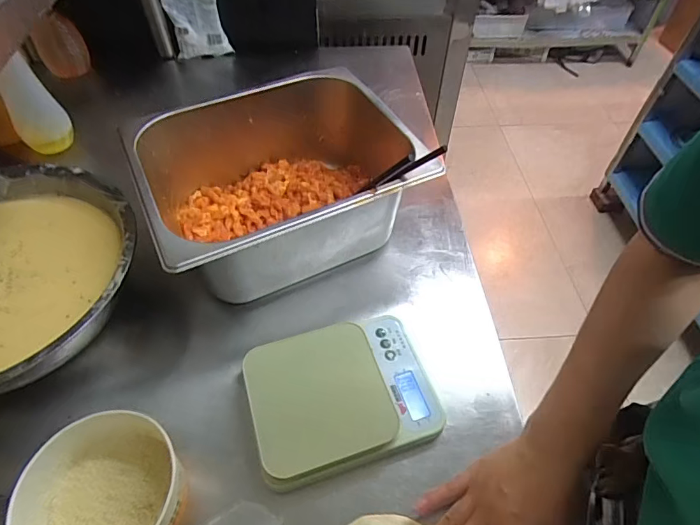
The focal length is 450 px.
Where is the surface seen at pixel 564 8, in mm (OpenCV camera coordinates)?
(1037, -1228, 2160)

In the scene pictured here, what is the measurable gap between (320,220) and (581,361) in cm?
27.9

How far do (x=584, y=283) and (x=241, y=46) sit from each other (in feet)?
4.484

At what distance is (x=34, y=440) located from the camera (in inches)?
21.60

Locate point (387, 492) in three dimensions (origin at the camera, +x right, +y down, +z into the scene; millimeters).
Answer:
(37, 226, 439)

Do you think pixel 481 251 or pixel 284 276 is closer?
pixel 284 276

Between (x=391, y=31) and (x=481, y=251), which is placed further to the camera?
(x=481, y=251)

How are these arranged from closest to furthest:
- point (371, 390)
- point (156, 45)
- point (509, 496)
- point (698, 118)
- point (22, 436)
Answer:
point (509, 496), point (371, 390), point (22, 436), point (156, 45), point (698, 118)

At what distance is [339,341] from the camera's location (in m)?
0.490

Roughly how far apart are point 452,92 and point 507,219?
791mm

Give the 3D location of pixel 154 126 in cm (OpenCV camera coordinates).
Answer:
(-24.5, -17.1, 56.1)

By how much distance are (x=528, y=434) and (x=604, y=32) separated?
2.646m

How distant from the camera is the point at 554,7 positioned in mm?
2118

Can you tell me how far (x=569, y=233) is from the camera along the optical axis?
1.768 metres

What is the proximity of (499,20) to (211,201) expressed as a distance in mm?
2161

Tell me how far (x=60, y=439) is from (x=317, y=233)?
324 mm

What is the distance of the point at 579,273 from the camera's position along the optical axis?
1.653 meters

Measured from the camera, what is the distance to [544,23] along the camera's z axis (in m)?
2.235

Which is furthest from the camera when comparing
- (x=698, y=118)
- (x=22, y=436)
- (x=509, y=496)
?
(x=698, y=118)

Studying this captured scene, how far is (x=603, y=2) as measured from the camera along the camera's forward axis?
2158 millimetres

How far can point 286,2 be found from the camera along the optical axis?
0.938m

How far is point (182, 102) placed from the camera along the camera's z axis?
3.467 feet

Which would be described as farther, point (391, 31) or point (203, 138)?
point (391, 31)
